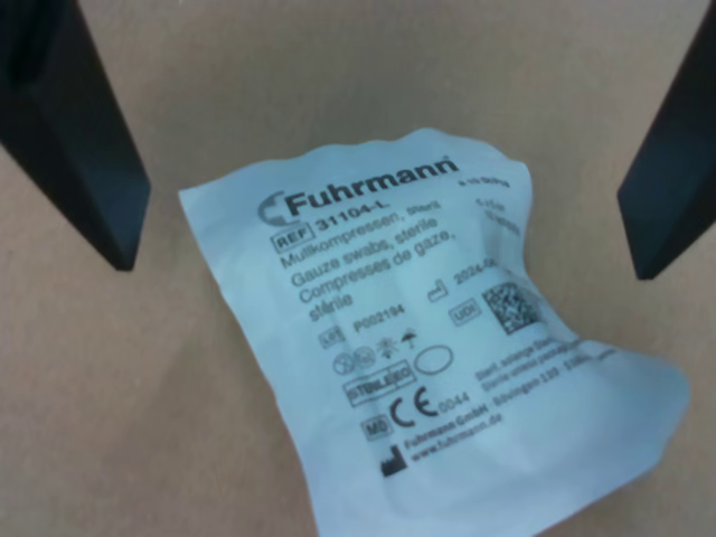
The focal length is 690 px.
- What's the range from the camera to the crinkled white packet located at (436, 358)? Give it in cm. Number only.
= 11.8
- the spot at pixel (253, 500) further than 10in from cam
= No.
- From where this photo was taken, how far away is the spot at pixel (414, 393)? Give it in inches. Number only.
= 4.5
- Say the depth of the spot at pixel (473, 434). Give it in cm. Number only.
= 11.2
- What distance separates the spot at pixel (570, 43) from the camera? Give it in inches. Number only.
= 7.6
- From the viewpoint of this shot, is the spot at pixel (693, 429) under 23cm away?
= Yes.
